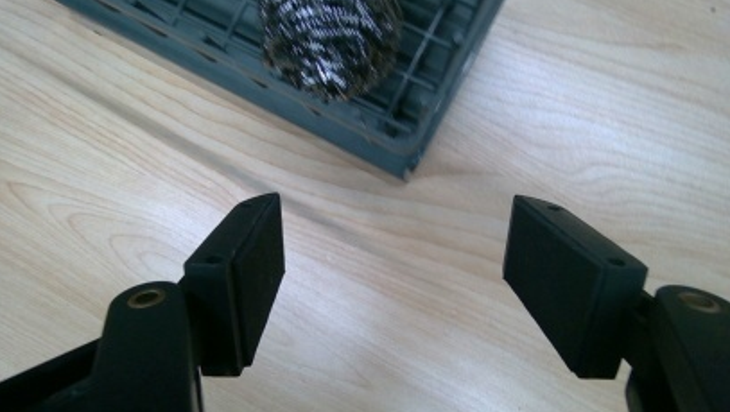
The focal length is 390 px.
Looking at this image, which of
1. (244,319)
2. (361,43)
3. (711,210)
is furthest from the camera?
(711,210)

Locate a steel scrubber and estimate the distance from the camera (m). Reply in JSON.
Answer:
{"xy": [330, 34], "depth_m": 0.136}

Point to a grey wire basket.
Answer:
(406, 149)

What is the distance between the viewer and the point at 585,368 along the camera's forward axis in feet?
0.25

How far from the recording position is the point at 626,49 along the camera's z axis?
0.20m

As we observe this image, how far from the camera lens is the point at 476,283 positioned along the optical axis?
20.7 cm

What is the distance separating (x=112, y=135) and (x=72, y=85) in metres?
0.04

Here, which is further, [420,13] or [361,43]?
[420,13]

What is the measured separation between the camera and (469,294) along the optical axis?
8.16 inches

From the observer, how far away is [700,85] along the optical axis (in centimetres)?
19.6

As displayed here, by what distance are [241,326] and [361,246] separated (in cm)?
13.9

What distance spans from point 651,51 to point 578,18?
4.0 centimetres

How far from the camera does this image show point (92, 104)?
0.757 ft

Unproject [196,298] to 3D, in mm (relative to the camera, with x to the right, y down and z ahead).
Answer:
(-31, 17, 71)

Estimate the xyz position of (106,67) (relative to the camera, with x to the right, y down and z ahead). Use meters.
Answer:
(-0.154, -0.083, 0.230)

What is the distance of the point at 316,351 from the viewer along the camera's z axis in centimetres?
21.6

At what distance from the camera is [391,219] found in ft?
0.69

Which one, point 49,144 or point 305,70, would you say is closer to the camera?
point 305,70

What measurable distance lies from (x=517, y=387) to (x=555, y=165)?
0.390 ft
